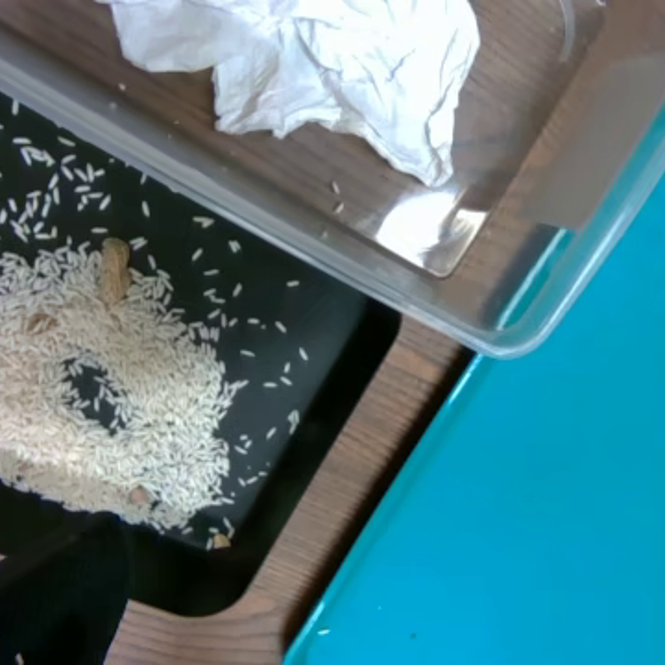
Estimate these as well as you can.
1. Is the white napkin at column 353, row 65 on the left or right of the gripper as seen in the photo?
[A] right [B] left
[B] left
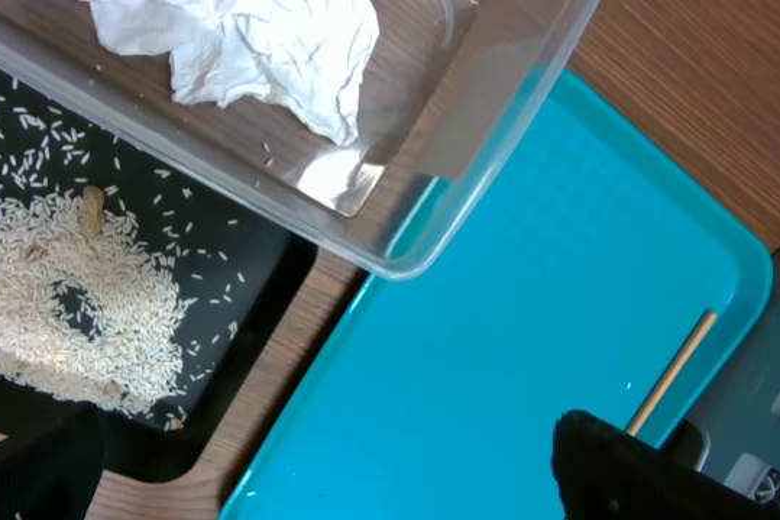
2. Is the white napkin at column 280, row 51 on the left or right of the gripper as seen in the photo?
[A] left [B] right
[A] left
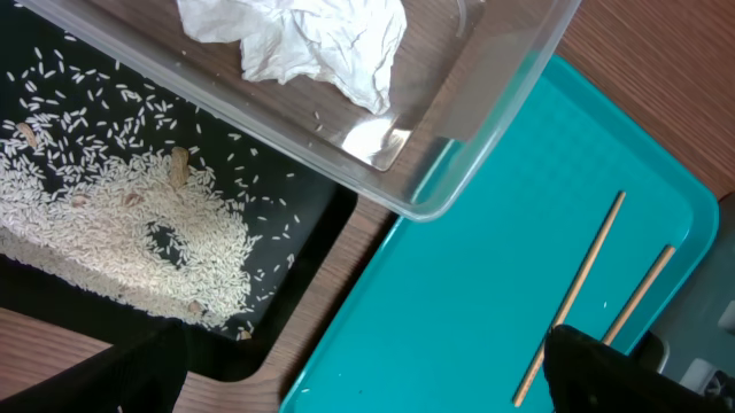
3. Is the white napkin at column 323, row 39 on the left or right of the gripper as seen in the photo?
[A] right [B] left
[B] left
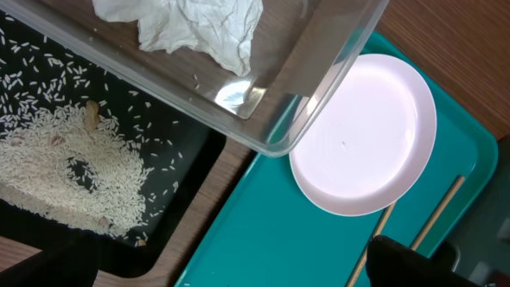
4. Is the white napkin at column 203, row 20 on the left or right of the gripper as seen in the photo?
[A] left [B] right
[A] left
